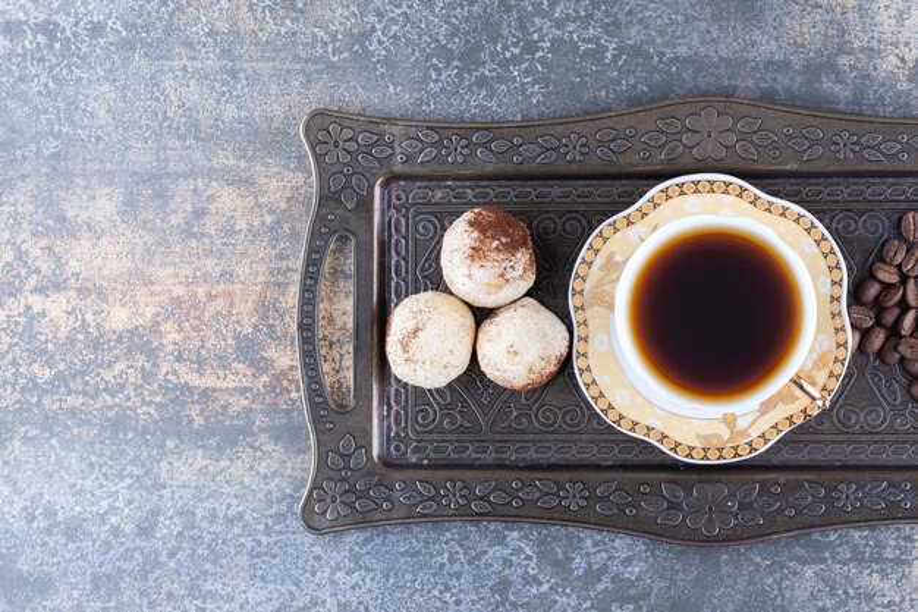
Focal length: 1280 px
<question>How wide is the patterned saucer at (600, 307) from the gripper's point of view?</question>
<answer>0.14 m.</answer>
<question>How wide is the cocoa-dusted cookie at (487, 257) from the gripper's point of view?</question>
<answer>0.05 m.</answer>
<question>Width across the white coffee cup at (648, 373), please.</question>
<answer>0.10 m.</answer>
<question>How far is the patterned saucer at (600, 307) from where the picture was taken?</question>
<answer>0.62 m.</answer>
